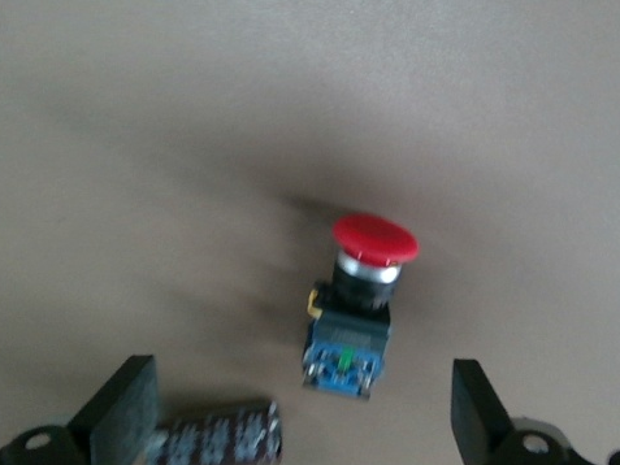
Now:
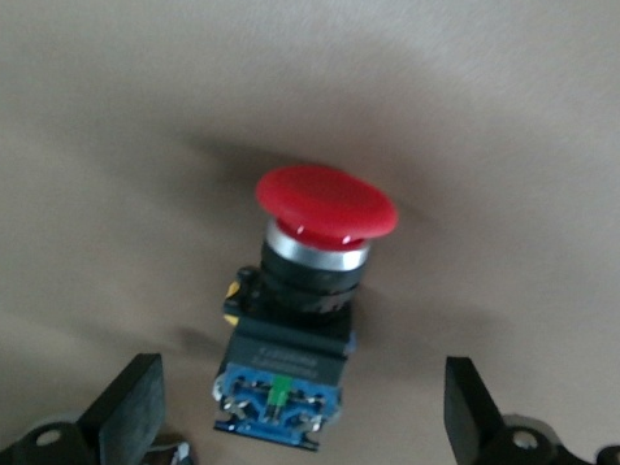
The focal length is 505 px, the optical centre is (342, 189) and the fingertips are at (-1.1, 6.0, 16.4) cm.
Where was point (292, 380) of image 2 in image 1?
[354, 352]
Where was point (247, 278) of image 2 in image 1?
[323, 288]
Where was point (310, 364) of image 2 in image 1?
[365, 341]
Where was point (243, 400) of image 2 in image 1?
[322, 366]
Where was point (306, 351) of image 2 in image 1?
[363, 332]
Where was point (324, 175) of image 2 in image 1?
[374, 220]
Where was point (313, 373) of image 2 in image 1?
[367, 347]
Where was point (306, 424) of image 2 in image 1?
[361, 382]
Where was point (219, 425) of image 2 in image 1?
[305, 383]
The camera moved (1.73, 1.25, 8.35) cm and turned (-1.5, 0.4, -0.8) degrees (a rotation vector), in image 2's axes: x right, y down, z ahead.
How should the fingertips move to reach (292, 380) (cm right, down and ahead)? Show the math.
Match in image 1: (354, 352)
Lens distortion: small
With the camera's turn undone = (354, 352) rotated by (1.5, -0.4, 0.8) degrees = (348, 338)
Parallax in x = 348 - 292 = 56 px
Pixels from centre = 348 - 342 = 6 px
Depth = (focal length × move right - pixels from centre × move ahead) / parallax = (505 × 1.73 - 6 × 8.35) / 56 = (873.65 - 50.1) / 56 = 823.55 / 56 = 14.7 cm
Right of the camera = (x - centre x) × depth / focal length = (292 - 342) × 14.7 / 505 = -1.5 cm
Down from the camera = (y - centre y) × depth / focal length = (380 - 189) × 14.7 / 505 = 5.6 cm
Offset = (right, down, depth) - fingertips = (-1.5, 5.6, 14.7) - (-1.1, 6.0, 16.4) = (-0.4, -0.4, -1.7) cm
If I closed now, would that point be between the fingertips? yes
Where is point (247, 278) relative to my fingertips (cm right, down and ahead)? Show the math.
Match in image 1: (323, 288)
Lens distortion: small
With the camera's turn undone = (323, 288) rotated by (1.5, -0.4, 0.8) degrees = (318, 274)
Parallax in x = 318 - 247 = 71 px
Pixels from centre = 318 - 342 = -24 px
Depth = (focal length × move right - pixels from centre × move ahead) / parallax = (505 × 1.73 - (-24) × 8.35) / 71 = (873.65 - (-200.4)) / 71 = 1074.05 / 71 = 15.1 cm
Right of the camera = (x - centre x) × depth / focal length = (247 - 342) × 15.1 / 505 = -2.8 cm
Down from the camera = (y - centre y) × depth / focal length = (278 - 189) × 15.1 / 505 = 2.7 cm
Offset = (right, down, depth) - fingertips = (-2.8, 2.7, 15.1) - (-1.1, 6.0, 16.4) = (-1.7, -3.3, -1.3) cm
If I closed now, would that point be between the fingertips? no
